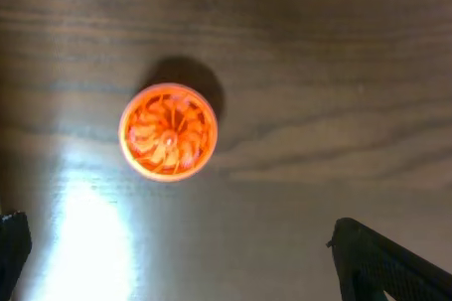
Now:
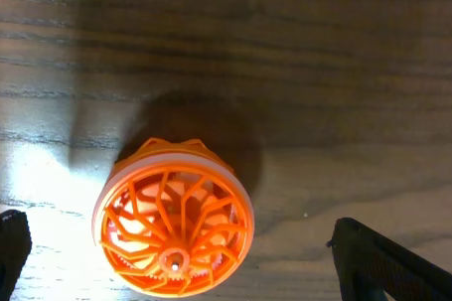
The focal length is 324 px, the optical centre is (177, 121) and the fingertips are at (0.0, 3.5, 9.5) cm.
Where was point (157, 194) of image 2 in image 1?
[158, 108]
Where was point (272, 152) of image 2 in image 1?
[231, 91]
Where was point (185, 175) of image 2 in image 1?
[173, 96]
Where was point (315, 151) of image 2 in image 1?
[258, 90]
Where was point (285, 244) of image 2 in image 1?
[243, 159]
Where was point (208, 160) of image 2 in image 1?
[187, 87]
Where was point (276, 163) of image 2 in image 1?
[234, 98]
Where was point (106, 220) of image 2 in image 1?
[128, 126]
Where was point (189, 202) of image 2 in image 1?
[176, 112]
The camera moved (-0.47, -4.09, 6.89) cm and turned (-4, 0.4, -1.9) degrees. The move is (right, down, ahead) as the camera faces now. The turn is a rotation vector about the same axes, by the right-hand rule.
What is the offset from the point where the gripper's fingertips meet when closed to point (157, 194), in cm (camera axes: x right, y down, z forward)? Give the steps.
Same point in image 1: (158, 108)
Lens distortion: small
Corrected for the turn = (158, 108) rotated by (4, -0.4, 1.9) degrees = (156, 85)
Disparity in y = 85 − 194 = -109 px
Pixels from centre = 85 − 121 = -36 px
Depth = (focal length × move down − pixels from centre × move ahead) ÷ disparity = (324 × (-4.09) − (-36) × 6.89) ÷ (-109) = (-1325.16 − (-248.04)) ÷ (-109) = -1077.12 ÷ (-109) = 9.9 cm
Right of the camera = (x − centre x) × depth ÷ focal length = (157 − 177) × 9.9 ÷ 324 = -0.6 cm
Down from the camera = (y − centre y) × depth ÷ focal length = (194 − 121) × 9.9 ÷ 324 = 2.2 cm
From the fingertips = (right, down, depth) − fingertips = (-0.6, 2.2, 9.9) − (0.0, 3.5, 9.5) = (-0.6, -1.3, 0.4) cm
If I closed now, would that point be between the fingertips? maybe
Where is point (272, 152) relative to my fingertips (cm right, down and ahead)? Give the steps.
Same point in image 1: (231, 91)
Lens distortion: small
Corrected for the turn = (231, 91) rotated by (4, -0.4, 1.9) degrees = (230, 70)
Disparity in y = 70 − 152 = -82 px
Pixels from centre = 70 − 121 = -51 px
Depth = (focal length × move down − pixels from centre × move ahead) ÷ disparity = (324 × (-4.09) − (-51) × 6.89) ÷ (-82) = (-1325.16 − (-351.39)) ÷ (-82) = -973.77 ÷ (-82) = 11.9 cm
Right of the camera = (x − centre x) × depth ÷ focal length = (272 − 177) × 11.9 ÷ 324 = 3.5 cm
Down from the camera = (y − centre y) × depth ÷ focal length = (152 − 121) × 11.9 ÷ 324 = 1.1 cm
From the fingertips = (right, down, depth) − fingertips = (3.5, 1.1, 11.9) − (0.0, 3.5, 9.5) = (3.5, -2.4, 2.4) cm
If I closed now, would that point be between the fingertips? no
